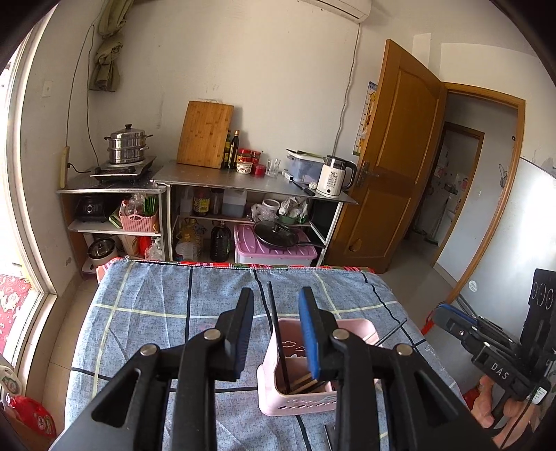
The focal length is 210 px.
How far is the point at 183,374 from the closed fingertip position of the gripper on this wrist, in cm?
8.2

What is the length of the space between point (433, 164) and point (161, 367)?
3.725 metres

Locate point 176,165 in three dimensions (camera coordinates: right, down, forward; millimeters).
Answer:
(-619, -458, 1184)

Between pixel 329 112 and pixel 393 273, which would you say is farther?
pixel 393 273

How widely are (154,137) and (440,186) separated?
3984 mm

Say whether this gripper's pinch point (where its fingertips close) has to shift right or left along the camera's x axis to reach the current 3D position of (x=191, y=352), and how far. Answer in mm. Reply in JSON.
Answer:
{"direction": "left", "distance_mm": 30}

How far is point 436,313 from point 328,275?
0.426m

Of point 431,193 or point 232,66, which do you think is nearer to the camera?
point 232,66

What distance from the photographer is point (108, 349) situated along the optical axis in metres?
0.246

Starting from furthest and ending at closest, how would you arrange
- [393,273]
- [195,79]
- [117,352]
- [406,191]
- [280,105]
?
[393,273], [406,191], [280,105], [195,79], [117,352]

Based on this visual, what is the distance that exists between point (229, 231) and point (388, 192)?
1.232 metres

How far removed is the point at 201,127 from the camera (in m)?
1.180

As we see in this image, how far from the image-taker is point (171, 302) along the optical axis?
0.388 meters

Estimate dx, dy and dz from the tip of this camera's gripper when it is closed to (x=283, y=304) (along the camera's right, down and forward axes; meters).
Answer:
(0.019, 0.109, 0.327)

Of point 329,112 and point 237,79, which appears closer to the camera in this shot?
point 237,79

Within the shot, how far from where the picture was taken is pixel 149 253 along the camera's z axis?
1.228 metres

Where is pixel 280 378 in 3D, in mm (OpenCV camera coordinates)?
(7, 173, 225)

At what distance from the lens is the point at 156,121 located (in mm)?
1106

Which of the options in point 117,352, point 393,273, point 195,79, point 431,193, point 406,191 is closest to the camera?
point 117,352

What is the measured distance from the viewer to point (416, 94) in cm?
103.0

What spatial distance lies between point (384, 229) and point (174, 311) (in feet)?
5.563

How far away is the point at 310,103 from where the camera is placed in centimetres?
129.2

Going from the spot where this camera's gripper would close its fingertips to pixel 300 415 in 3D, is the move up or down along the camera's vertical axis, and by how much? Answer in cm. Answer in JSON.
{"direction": "down", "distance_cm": 24.0}

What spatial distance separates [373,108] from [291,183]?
76.2 cm

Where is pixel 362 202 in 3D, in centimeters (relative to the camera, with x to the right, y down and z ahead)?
(62.6, -25.9, 141.9)

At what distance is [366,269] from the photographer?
0.664 meters

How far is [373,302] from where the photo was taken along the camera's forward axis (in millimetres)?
513
